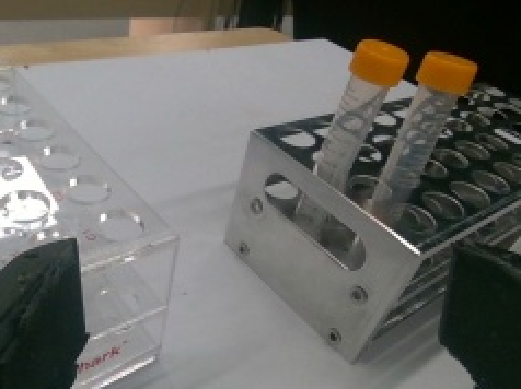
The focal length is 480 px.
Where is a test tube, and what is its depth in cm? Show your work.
Position in the image: (445, 71)
Endpoints: (375, 216), (455, 55)
Span in pixels = √((455 − 375)² + (216 − 55)²) = 180 px
True span ≈ 7.0 cm
Depth = focal length × true span / span in pixels = 480 × 7.0 / 180 = 18.7 cm
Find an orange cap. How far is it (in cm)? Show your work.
Position in the image: (379, 60)
Endpoints: (354, 52), (401, 71)
Span in pixels = √((401 − 354)² + (71 − 52)²) = 51 px
True span ≈ 1.9 cm
Depth = focal length × true span / span in pixels = 480 × 1.9 / 51 = 17.9 cm
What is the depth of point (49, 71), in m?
0.409
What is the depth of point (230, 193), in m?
0.321
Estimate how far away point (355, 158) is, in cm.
21.4
